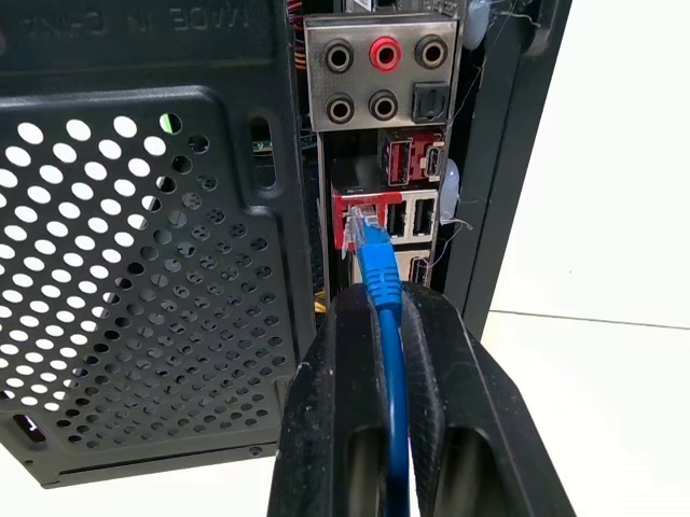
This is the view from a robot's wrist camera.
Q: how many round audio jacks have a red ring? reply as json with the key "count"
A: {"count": 1}
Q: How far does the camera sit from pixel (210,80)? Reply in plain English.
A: 10.1 cm.
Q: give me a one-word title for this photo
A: connection
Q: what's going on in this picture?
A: a black gripper is holding a blue ethernet cable with its clear plug at a port on the back of a black computer case.
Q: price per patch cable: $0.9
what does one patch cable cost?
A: one patch cable costs $0.9.
